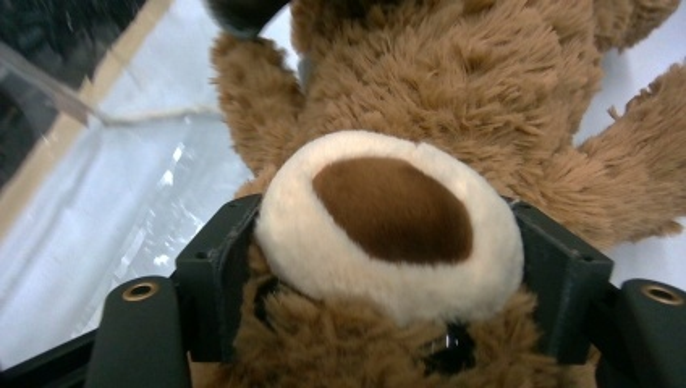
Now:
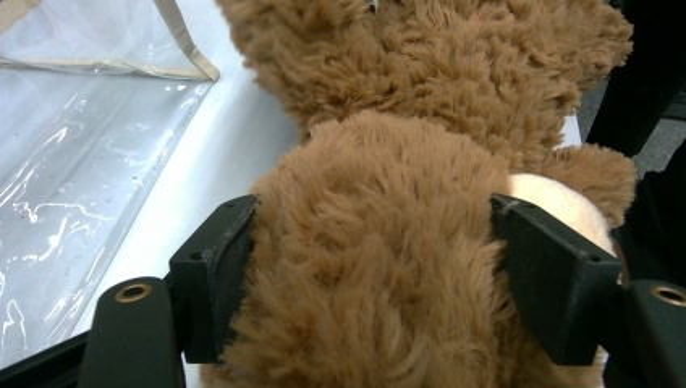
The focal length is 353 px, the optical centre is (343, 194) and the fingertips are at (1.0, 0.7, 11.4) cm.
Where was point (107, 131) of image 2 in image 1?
[206, 172]
